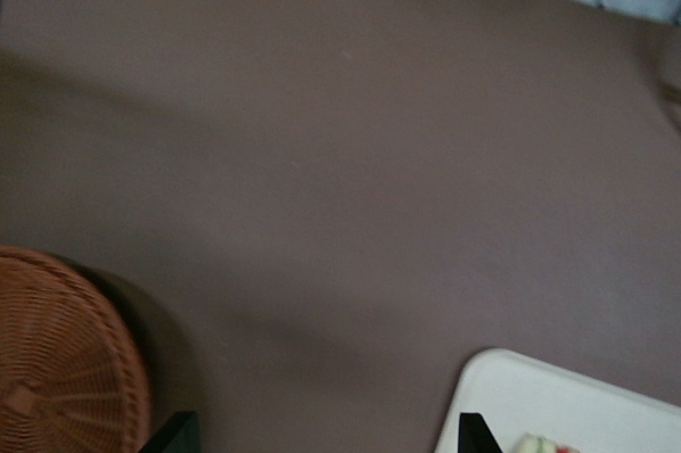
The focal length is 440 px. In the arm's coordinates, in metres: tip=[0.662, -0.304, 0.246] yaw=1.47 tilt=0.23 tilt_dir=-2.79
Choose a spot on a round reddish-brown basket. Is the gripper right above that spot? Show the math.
Round reddish-brown basket: pixel (72, 378)
Going straight down, the gripper lands at: (378, 345)
Gap right in the picture ≈ -0.290 m
Gap up in the picture ≈ -0.029 m
Picture right, in the arm's axes = (cos(yaw), sin(yaw)) = (cos(1.47), sin(1.47)) = (0.101, 0.995)
Picture up, in the arm's axes = (-sin(yaw), cos(yaw)) = (-0.995, 0.101)
Move = gap right × picture right + gap up × picture up = -0.290 × (0.101, 0.995) + (-0.029) × (-0.995, 0.101) = (0.000, -0.291) m
Goal = tip + move = (0.662, -0.304) + (0.000, -0.291) = (0.662, -0.595) m
Distance to move = √(0.000² + (-0.291)²) = 0.291 m
Lined up (within 0.02 m)? 0.291 ≥ 0.02, so no
